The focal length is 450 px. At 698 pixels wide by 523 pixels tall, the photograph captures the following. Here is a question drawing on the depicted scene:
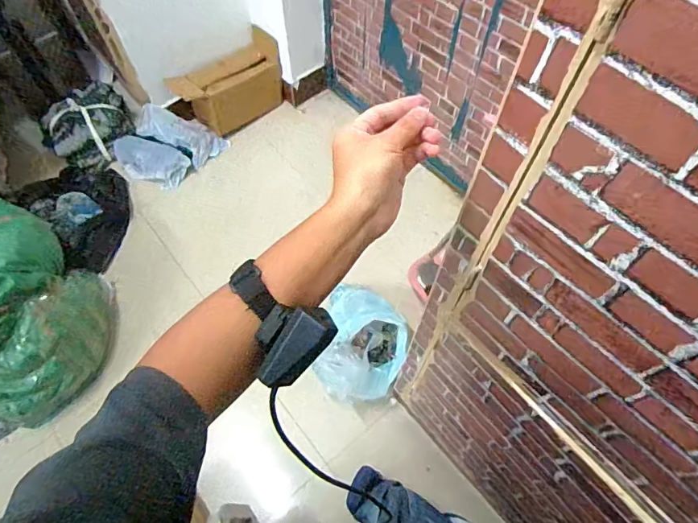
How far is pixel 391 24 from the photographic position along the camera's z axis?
1490mm

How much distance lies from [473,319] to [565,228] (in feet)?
0.822

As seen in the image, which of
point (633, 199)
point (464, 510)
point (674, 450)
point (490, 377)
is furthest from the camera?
point (464, 510)

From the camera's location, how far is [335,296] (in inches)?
58.33

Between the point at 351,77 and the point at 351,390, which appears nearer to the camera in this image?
the point at 351,390

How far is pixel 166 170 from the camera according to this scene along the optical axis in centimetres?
174.2

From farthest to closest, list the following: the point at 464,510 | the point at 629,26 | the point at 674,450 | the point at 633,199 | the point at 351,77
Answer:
the point at 351,77, the point at 464,510, the point at 674,450, the point at 633,199, the point at 629,26

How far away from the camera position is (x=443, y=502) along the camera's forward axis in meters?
1.274

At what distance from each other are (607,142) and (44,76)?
207.4 centimetres

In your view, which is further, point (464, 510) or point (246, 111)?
point (246, 111)

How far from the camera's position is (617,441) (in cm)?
53.6

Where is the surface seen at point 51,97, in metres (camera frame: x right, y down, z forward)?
(-1.208, -0.666, 1.753)

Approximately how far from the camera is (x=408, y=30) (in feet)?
4.669

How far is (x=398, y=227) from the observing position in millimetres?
1601

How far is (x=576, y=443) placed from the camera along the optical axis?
0.599 m

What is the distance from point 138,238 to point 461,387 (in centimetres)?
138.1

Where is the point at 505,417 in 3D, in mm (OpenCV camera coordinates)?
(245, 247, 729)

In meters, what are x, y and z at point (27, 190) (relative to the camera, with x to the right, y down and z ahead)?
(-1.222, -0.271, 1.634)

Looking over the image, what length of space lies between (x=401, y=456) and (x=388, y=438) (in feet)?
0.196

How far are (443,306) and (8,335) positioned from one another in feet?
3.996

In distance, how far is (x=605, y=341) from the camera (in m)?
0.439

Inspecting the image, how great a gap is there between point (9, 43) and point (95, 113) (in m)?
0.365

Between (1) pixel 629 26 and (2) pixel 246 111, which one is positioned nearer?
(1) pixel 629 26
